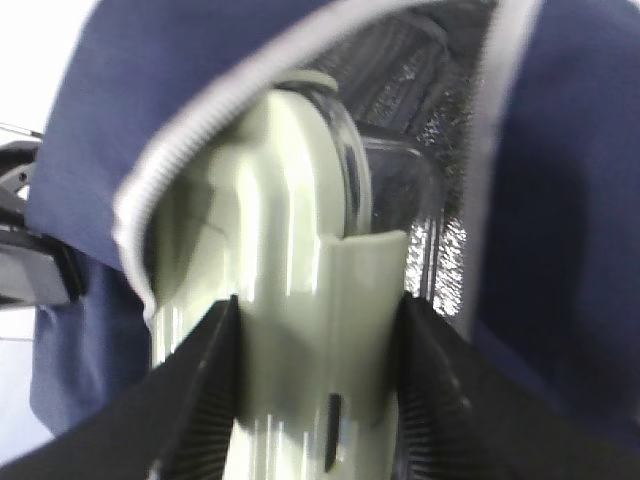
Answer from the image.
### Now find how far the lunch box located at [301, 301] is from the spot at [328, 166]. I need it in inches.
1.1 inches

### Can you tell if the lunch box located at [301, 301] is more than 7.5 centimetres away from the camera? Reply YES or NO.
YES

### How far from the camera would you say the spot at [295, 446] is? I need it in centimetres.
10.2 centimetres

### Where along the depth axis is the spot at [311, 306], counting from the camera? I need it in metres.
0.095 metres

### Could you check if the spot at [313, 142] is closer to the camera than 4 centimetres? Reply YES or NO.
NO

